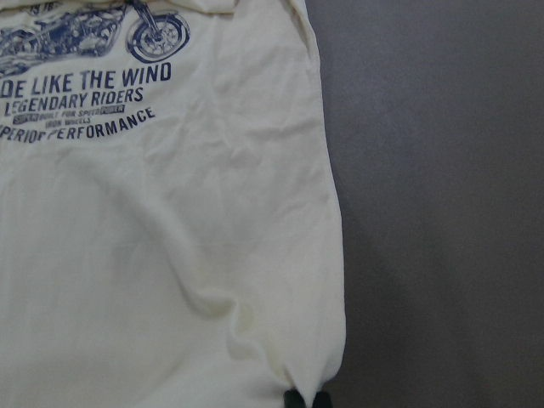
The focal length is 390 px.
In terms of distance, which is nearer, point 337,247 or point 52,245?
point 337,247

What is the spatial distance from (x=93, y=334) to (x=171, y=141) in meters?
0.135

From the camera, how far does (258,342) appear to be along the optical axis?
21.4 centimetres

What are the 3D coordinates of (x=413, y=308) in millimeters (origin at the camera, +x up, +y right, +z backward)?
(-61, 81, -226)

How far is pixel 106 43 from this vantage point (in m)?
0.320

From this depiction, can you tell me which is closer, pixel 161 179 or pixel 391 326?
pixel 391 326

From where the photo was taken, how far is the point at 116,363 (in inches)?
8.95

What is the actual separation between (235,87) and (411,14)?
0.149m

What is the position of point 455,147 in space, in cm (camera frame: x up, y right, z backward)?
(3.7, 12.1, -26.0)

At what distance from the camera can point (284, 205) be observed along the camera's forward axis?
25.5 centimetres

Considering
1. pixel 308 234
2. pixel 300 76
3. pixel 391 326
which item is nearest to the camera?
pixel 391 326

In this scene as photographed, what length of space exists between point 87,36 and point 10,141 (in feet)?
0.351

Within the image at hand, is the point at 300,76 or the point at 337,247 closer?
the point at 337,247

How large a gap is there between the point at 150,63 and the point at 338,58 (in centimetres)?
14.5

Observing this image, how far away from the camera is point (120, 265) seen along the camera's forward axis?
24.9cm

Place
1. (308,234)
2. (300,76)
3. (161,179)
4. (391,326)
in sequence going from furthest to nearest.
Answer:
(300,76) → (161,179) → (308,234) → (391,326)

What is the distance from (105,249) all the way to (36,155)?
96mm

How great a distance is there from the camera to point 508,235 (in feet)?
0.775

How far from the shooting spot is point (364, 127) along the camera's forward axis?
0.893 ft

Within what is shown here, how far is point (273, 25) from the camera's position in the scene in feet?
1.024

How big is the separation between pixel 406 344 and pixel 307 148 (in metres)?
0.137

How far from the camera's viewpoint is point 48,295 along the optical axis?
24.5 centimetres

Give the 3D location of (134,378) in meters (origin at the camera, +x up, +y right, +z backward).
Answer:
(-0.100, -0.079, -0.224)
